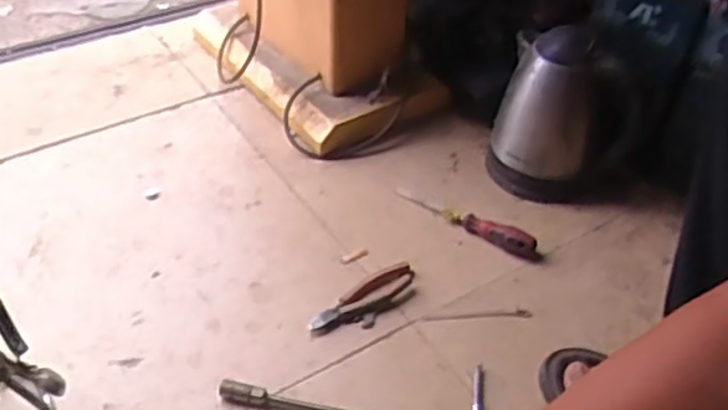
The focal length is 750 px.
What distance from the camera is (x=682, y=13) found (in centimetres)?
106.7

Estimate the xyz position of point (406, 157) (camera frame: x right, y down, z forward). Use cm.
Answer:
(6.9, -7.7, 120.2)

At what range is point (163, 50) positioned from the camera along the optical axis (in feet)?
4.63

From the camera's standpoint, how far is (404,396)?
0.86 meters

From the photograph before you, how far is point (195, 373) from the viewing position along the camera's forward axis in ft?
2.85

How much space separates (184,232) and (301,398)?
316mm

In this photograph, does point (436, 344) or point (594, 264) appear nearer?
point (436, 344)

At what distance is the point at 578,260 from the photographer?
104.3 cm

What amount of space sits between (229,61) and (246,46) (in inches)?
1.77

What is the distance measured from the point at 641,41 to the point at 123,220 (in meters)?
0.79

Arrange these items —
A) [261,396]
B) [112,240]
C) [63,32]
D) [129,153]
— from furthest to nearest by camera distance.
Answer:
[63,32] > [129,153] > [112,240] > [261,396]

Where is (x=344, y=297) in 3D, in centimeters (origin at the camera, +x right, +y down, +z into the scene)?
(-2.5, 11.8, 95.8)

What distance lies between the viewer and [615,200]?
3.746ft

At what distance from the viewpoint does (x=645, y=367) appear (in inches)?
16.23

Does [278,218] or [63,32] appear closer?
[278,218]

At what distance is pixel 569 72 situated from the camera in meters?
1.03

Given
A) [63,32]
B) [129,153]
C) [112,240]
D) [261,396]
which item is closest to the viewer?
[261,396]

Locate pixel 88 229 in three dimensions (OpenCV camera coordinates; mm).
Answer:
(-382, 34, 1041)

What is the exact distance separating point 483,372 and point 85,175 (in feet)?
2.12

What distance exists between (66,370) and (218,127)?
19.57 inches

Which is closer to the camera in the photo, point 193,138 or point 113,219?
point 113,219

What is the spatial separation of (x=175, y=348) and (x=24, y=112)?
22.39 inches

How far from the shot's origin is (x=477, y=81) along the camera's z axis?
130.3 cm
